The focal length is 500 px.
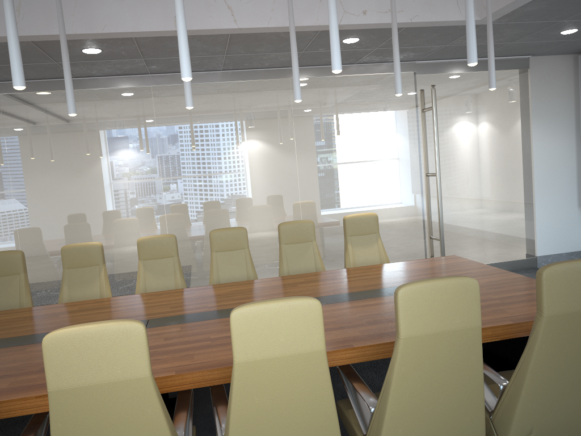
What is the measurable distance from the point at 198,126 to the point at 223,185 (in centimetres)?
93

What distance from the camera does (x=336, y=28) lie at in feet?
11.0

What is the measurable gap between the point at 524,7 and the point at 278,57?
2982mm

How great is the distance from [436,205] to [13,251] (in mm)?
5991

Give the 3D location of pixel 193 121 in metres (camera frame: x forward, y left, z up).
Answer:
(7.27, 1.40, 1.40)

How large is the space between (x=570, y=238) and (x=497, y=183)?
170 cm

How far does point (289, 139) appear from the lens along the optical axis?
24.8 ft

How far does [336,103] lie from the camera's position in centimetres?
763

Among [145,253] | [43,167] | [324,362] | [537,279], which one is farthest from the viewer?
[43,167]

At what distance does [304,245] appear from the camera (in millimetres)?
5880

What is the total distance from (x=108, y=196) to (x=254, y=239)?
2.18 metres

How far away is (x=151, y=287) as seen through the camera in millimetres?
5517

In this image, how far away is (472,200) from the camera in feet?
26.9

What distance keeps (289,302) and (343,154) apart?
5.62 meters

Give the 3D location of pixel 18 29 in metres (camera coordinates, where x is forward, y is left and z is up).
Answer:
(4.80, 2.60, 1.79)

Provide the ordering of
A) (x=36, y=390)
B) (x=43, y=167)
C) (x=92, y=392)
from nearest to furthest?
(x=92, y=392) < (x=36, y=390) < (x=43, y=167)

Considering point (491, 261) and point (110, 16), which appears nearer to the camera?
point (110, 16)

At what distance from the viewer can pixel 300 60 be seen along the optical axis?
276 inches

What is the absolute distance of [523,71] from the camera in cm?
819

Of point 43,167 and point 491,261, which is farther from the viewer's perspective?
point 491,261

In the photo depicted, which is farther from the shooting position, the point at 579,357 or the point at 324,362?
the point at 579,357

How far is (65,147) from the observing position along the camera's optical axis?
6983mm

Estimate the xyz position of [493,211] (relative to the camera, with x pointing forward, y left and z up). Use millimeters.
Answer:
(8292, -3352, 108)
